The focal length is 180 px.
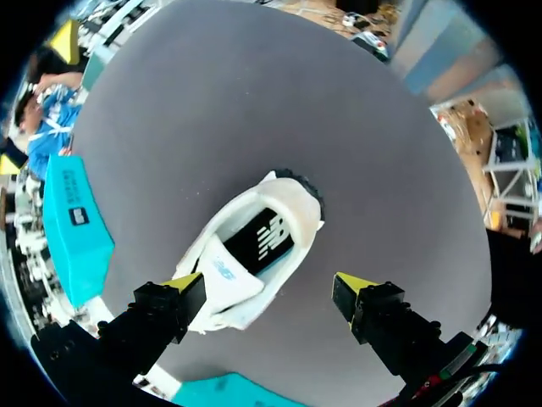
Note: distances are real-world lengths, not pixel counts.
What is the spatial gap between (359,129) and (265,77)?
16.0cm

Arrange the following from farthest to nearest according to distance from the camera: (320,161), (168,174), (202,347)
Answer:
(202,347)
(168,174)
(320,161)

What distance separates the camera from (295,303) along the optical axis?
0.792 feet

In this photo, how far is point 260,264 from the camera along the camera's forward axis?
197 mm

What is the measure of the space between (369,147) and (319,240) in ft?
0.48

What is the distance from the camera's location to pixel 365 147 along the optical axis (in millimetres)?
211

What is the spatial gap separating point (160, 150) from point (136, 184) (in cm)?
8.5

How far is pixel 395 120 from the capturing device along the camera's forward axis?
19.9cm

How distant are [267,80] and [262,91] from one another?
0.074ft

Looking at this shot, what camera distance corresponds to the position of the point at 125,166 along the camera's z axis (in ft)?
0.90

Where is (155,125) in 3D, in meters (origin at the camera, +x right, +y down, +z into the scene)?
(-0.211, -0.153, 0.257)

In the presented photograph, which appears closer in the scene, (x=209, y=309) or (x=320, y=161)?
(x=209, y=309)

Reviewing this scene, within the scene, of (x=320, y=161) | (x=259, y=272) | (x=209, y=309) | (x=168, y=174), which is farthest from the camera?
(x=168, y=174)

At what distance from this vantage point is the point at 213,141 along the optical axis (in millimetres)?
242

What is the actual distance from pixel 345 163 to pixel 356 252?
0.12m

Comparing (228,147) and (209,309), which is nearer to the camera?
(209,309)

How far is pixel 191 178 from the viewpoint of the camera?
0.25m

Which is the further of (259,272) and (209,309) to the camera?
(259,272)

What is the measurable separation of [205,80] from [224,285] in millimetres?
309

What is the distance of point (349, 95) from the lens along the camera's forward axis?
0.21 m

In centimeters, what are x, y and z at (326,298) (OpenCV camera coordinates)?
(8.5, 13.4, 23.4)

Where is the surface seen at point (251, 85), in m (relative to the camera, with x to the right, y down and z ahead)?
(-0.027, -0.187, 0.227)

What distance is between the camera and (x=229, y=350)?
26.9cm
